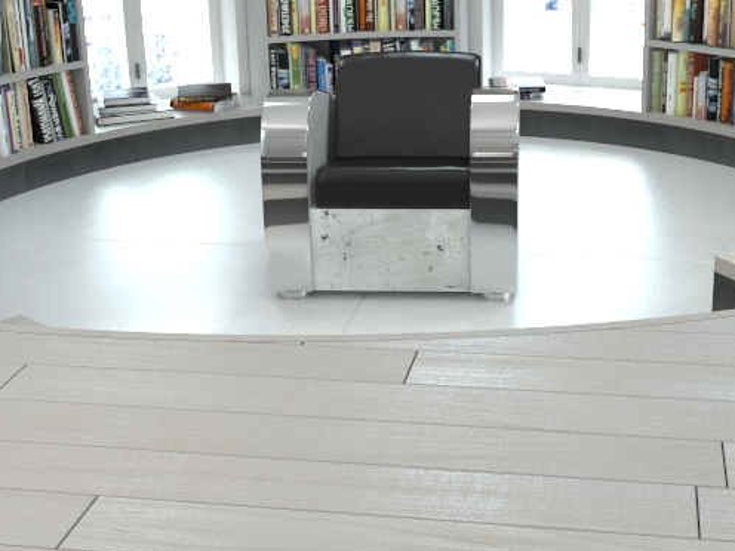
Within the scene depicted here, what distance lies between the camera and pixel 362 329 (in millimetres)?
4079

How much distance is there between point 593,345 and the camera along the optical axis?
2.12 metres

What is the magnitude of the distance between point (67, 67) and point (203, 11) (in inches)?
399

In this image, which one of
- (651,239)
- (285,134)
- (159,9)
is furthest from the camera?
(159,9)

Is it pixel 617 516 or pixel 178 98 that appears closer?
pixel 617 516

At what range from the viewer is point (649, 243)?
15.7 feet

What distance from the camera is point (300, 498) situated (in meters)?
1.69

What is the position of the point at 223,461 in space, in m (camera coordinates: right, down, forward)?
(-0.20, 0.25, 1.79)

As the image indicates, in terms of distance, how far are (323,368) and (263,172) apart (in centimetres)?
219

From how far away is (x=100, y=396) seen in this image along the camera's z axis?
2000 millimetres

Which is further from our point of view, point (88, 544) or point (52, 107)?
point (52, 107)

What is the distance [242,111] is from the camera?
634 centimetres

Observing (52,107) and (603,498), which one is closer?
(603,498)

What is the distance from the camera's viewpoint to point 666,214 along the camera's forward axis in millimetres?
5117

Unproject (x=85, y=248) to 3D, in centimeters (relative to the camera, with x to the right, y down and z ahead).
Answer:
(-106, -10, 493)

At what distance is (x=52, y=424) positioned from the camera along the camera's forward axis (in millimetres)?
1914

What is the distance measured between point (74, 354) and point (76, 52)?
3.91m

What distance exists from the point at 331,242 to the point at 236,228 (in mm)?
938

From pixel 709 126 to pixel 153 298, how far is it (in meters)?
2.73

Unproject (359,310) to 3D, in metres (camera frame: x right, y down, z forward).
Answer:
(-0.03, 0.11, 4.23)

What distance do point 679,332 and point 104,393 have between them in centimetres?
93

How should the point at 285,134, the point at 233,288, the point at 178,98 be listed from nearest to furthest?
the point at 285,134
the point at 233,288
the point at 178,98

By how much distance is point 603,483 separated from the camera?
1.69 metres
